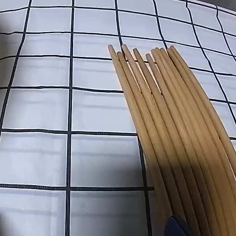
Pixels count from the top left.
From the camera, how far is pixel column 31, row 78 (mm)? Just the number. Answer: 174
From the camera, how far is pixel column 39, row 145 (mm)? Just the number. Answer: 141
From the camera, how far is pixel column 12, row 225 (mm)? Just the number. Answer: 108
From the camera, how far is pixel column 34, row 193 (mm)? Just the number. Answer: 122
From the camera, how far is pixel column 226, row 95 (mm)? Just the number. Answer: 208
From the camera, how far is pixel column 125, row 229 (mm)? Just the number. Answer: 121
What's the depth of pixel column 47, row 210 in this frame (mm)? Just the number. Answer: 118
